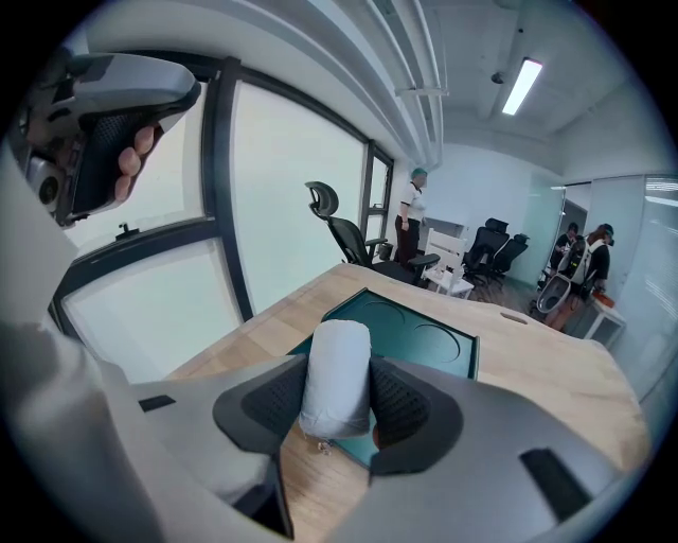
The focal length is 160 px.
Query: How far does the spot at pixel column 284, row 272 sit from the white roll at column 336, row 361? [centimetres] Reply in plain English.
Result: The distance from the white roll at column 336, row 361 to the spot at pixel column 284, row 272 is 117.2 centimeters.
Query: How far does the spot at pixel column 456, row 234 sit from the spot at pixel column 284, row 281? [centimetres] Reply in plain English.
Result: The distance from the spot at pixel column 284, row 281 to the spot at pixel column 456, row 234 is 332.1 centimeters.
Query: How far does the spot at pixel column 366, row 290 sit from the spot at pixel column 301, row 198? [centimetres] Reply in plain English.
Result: The distance from the spot at pixel column 301, row 198 to the spot at pixel column 366, row 290 is 103.5 centimeters.
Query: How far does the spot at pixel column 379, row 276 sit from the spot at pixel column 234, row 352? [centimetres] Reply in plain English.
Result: The distance from the spot at pixel column 234, row 352 to the spot at pixel column 379, row 276 is 49.6 centimeters.
